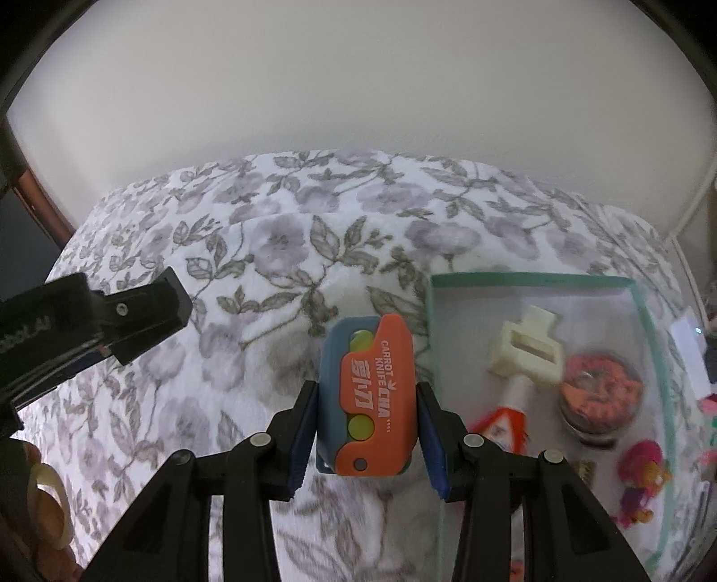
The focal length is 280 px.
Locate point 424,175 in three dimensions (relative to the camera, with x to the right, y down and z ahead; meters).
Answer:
(0.075, -0.172, 0.303)

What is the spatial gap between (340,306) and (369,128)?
0.897ft

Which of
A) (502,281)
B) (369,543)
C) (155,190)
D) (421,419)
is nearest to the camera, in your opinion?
(421,419)

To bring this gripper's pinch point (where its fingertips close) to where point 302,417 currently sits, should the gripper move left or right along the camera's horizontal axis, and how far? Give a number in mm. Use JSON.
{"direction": "left", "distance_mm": 23}

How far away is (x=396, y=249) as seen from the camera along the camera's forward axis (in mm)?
249

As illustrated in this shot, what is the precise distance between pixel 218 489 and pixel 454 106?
0.41 meters

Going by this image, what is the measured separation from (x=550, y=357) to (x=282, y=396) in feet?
0.64

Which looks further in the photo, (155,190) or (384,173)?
(155,190)

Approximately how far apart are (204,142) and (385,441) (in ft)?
1.79

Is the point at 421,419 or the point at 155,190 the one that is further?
the point at 155,190

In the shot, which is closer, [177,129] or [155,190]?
[177,129]

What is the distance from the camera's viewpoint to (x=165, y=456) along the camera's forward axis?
0.556 feet

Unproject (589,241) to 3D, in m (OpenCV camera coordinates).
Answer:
(0.274, -0.090, 0.243)

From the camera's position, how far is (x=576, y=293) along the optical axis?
20.5 cm

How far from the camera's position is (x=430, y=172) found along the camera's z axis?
1.005 ft

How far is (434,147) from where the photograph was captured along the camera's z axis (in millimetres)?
323

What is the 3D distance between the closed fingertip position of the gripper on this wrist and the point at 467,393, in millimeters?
91

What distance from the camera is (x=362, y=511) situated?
0.493 feet

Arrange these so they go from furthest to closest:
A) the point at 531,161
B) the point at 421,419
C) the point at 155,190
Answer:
the point at 155,190
the point at 531,161
the point at 421,419

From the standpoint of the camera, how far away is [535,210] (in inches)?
10.55

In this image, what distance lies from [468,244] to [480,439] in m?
0.21

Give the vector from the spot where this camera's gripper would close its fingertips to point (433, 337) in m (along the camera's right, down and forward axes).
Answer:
(0.048, -0.021, 0.058)

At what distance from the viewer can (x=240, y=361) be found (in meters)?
0.21

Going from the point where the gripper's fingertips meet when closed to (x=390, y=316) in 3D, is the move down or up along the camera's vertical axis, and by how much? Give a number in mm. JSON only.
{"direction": "up", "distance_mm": 36}

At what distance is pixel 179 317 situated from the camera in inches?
4.83

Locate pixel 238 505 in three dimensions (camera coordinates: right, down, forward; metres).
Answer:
(-0.032, 0.048, 0.052)

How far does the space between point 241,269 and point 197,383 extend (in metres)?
0.12
